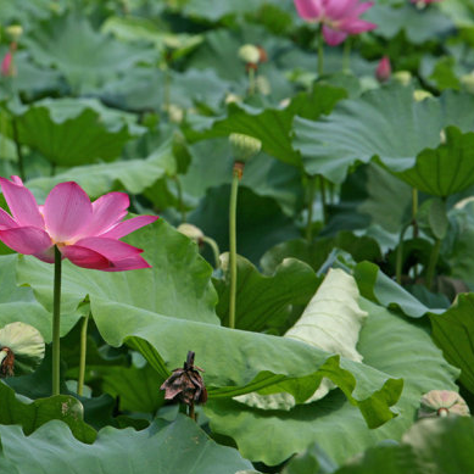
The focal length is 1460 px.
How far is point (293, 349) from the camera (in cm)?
185.5
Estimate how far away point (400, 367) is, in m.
2.064
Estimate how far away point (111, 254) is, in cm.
175.5
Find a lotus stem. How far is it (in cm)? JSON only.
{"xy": [234, 240], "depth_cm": 216.9}
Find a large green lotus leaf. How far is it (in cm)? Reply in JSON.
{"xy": [196, 328], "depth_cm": 187.5}
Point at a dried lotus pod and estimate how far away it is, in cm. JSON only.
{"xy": [18, 349], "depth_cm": 189.4}
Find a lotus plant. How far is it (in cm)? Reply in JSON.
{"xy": [65, 234], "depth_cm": 177.0}
